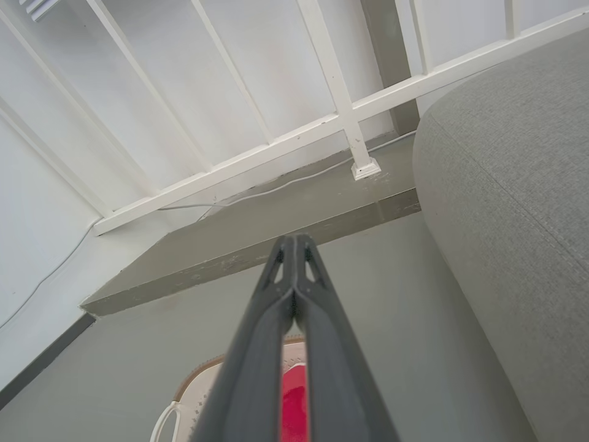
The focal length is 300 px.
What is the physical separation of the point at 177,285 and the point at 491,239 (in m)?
0.846

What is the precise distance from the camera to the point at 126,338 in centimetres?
86.4

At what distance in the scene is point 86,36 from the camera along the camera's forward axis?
2.686 feet

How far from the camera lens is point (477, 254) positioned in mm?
322

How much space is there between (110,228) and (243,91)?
2.026 ft

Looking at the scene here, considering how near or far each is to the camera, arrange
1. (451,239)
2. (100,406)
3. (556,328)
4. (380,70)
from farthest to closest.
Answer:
(380,70) > (100,406) > (451,239) > (556,328)

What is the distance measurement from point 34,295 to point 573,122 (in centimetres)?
126.0

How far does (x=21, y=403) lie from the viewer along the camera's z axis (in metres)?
0.842

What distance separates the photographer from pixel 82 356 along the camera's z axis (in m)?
0.890

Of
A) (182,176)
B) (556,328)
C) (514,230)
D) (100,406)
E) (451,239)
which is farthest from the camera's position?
(182,176)

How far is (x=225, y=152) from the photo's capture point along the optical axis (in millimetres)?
1045

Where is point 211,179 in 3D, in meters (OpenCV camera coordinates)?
(-0.235, -0.116, 0.837)

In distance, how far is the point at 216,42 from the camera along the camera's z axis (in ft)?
2.102

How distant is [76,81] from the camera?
0.833 meters

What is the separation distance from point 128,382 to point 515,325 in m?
0.832

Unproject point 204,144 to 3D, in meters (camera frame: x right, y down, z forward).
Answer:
(-0.309, -0.262, 1.019)

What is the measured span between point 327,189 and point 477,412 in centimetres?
59.0

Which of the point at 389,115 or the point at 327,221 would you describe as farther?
the point at 389,115

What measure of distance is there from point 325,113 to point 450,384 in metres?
0.797

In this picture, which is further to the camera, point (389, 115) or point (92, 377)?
point (389, 115)

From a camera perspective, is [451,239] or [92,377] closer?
[451,239]

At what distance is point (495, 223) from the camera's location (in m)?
0.284

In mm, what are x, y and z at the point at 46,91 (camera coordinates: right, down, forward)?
(-692, -361, 786)
